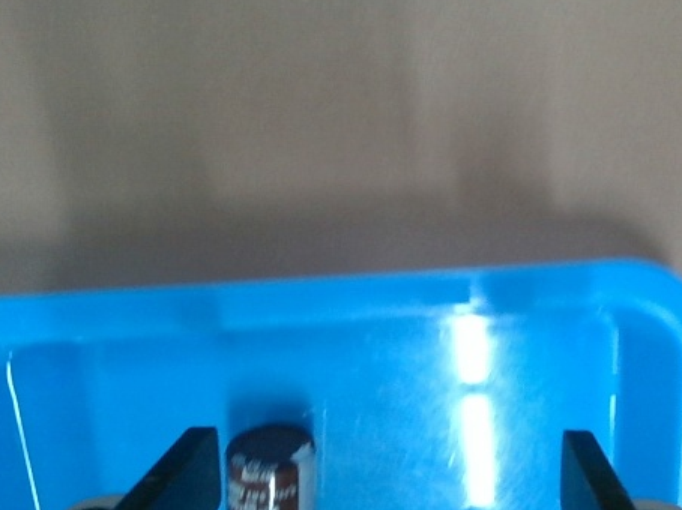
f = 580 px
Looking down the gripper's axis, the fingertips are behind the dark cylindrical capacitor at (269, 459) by 21 millimetres.
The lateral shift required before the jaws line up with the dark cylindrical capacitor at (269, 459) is 40 millimetres left.
